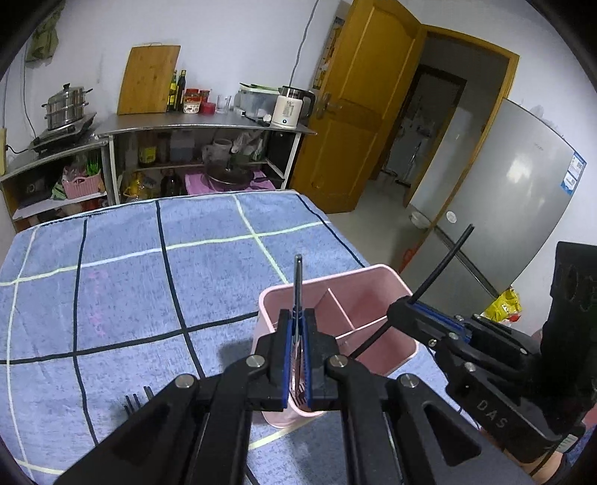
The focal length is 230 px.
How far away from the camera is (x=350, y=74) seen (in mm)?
1070

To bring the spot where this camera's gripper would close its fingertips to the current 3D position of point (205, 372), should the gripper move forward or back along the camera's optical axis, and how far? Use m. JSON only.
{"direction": "forward", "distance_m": 0.093}

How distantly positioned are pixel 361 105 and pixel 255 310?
1.58m

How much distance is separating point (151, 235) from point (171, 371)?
241 millimetres

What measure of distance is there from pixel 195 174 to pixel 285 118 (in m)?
0.64

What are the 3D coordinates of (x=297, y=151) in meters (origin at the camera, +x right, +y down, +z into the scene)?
(0.016, -0.666, 1.358)

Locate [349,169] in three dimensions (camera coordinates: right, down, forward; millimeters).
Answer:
(436, -697, 1729)

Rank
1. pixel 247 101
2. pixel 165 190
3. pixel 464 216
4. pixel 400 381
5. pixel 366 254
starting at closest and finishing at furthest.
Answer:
pixel 400 381 < pixel 464 216 < pixel 247 101 < pixel 165 190 < pixel 366 254

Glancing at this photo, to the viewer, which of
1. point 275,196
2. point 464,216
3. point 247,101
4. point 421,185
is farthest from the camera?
point 421,185

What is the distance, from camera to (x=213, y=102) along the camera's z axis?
1.14 metres

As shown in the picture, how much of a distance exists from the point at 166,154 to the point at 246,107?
1.835 ft

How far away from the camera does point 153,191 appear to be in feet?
4.09

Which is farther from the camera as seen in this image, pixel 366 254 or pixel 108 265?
pixel 366 254

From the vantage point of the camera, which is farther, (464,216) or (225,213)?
(464,216)

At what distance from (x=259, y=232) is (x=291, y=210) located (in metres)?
0.11

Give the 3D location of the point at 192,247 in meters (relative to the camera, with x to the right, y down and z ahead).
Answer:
(-0.170, -0.015, 0.354)

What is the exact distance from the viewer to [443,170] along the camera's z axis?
2233 mm

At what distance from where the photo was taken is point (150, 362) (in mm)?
208

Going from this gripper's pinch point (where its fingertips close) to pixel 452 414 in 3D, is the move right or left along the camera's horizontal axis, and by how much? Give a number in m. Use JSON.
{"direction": "right", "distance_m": 0.048}

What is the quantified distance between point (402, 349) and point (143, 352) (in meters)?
0.29

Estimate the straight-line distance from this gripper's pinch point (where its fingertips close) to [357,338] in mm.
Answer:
94

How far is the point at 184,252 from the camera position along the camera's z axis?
1.116 ft

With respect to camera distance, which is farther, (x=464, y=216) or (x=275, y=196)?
(x=464, y=216)

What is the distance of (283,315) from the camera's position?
0.11m

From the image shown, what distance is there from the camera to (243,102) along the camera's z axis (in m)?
1.15

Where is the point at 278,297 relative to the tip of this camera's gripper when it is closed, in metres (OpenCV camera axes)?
(-0.013, -0.002, 0.047)

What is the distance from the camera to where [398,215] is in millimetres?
2518
